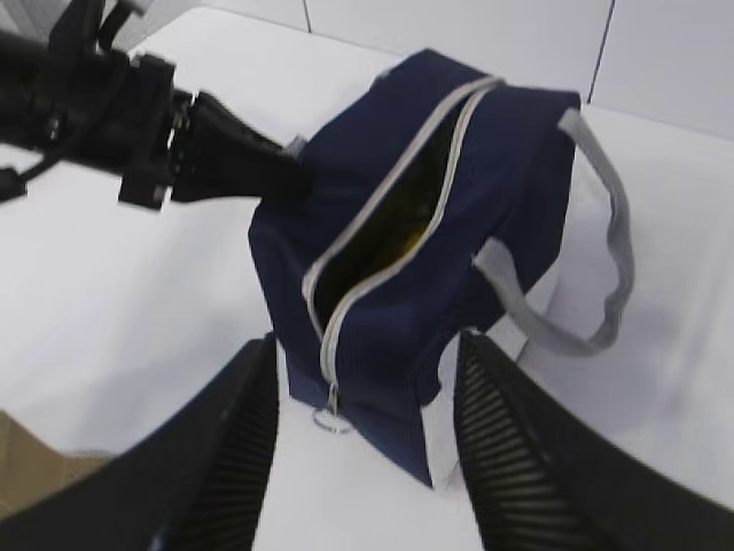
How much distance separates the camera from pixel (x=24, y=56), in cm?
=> 26.7 cm
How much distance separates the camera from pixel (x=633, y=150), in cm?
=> 60.4 cm
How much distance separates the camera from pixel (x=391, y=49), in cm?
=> 76.4 cm
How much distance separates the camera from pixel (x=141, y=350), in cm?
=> 51.3 cm
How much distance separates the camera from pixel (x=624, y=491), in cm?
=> 6.6 cm
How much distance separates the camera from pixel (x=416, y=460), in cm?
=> 36.6 cm
